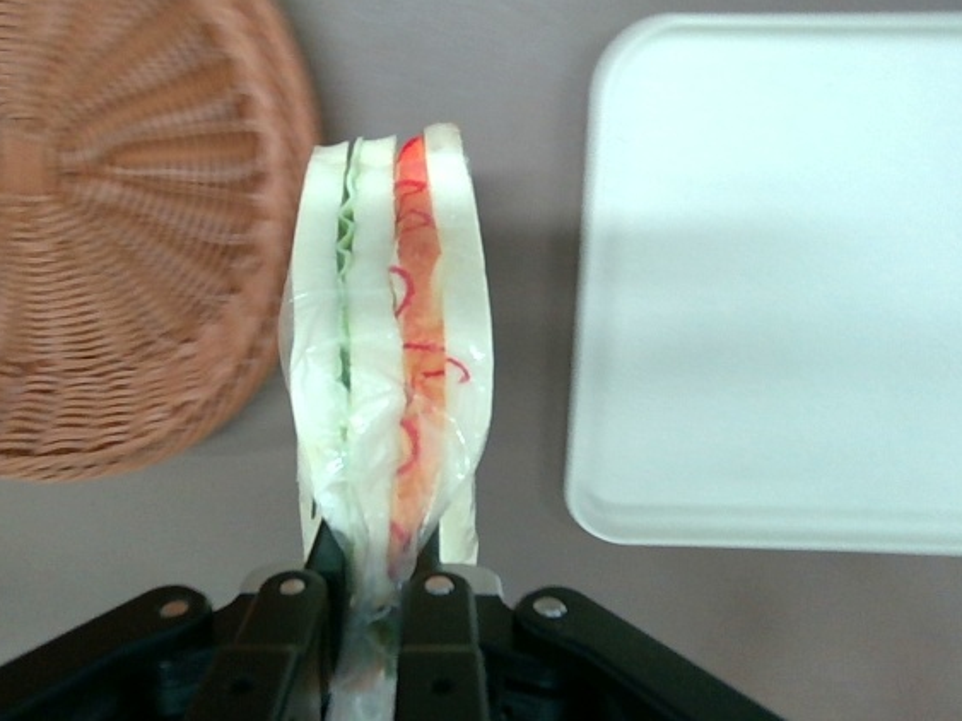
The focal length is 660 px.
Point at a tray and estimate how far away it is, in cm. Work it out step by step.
Position in the image: (790, 279)
Edge pixels: (771, 16), (771, 549)
Size in pixels = 549 - 16 = 533 px
Actual size ~ 27.3 cm
Depth = focal length * actual size / size in pixels = 660 * 27.3 / 533 = 33.8 cm
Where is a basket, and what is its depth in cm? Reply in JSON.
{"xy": [53, 173], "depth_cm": 31.2}
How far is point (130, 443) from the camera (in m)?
0.316
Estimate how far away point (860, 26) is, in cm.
28.9
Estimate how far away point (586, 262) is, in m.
0.324
